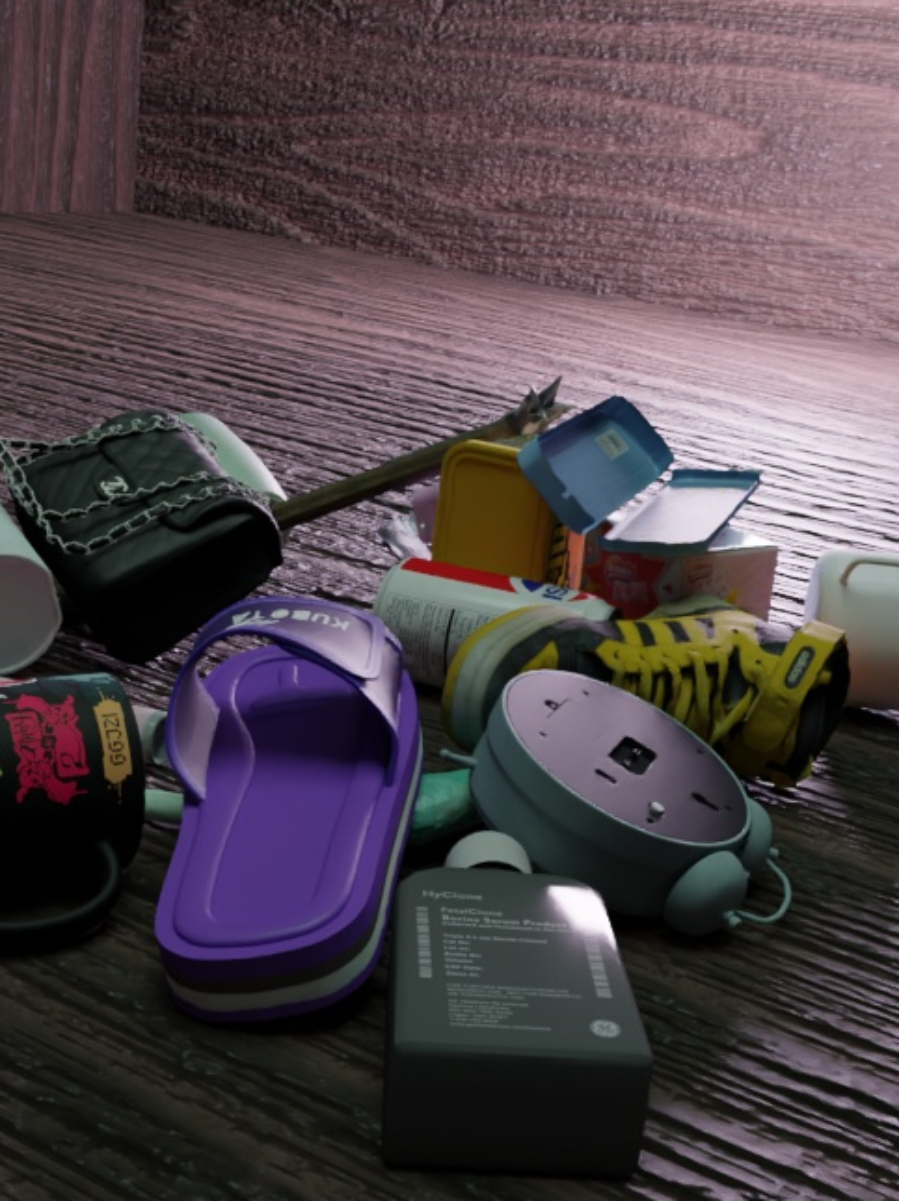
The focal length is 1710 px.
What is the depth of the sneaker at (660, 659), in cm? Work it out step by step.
Edge pixels: (451, 661), (845, 708)
Real size across the view ≈ 20.2 cm
Size in the image = √((845 - 451)² + (708 - 661)²) = 397 px
Distance = focal length · real size / size in the image = 1710 · 20.2 / 397 = 87.0 cm
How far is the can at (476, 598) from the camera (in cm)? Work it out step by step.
Edge pixels: (412, 677), (601, 599)
Real size across the view ≈ 11.5 cm
Size in the image = √((601 - 412)² + (677 - 599)²) = 204 px
Distance = focal length · real size / size in the image = 1710 · 11.5 / 204 = 96.4 cm
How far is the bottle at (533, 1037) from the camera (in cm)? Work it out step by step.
Edge pixels: (494, 858), (494, 1172)
Real size across the view ≈ 11.5 cm
Size in the image = 1172 - 858 = 314 px
Distance = focal length · real size / size in the image = 1710 · 11.5 / 314 = 62.6 cm
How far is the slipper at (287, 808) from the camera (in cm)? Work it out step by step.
Edge pixels: (301, 597), (277, 1019)
Real size across the view ≈ 17.6 cm
Size in the image = √((301 - 277)² + (1019 - 597)²) = 423 px
Distance = focal length · real size / size in the image = 1710 · 17.6 / 423 = 71.1 cm
